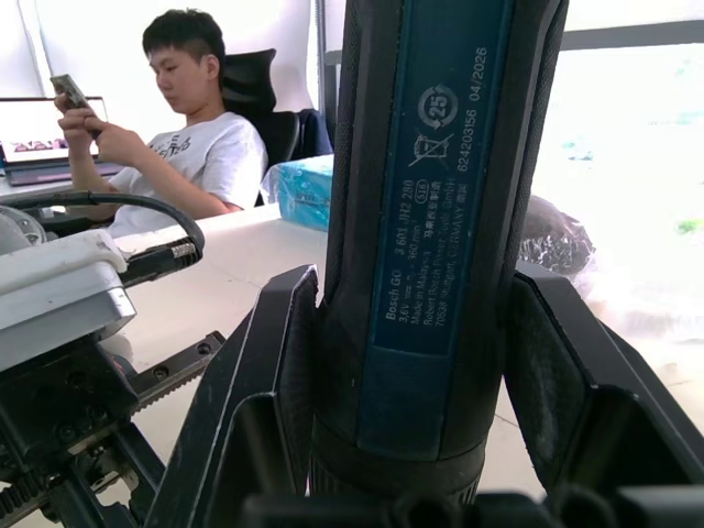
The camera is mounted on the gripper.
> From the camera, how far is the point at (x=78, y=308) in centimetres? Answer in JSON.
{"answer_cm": 10.3}
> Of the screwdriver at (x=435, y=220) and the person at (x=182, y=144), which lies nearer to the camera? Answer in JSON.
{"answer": "screwdriver"}
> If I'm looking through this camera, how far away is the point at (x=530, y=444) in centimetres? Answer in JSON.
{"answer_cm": 7.3}
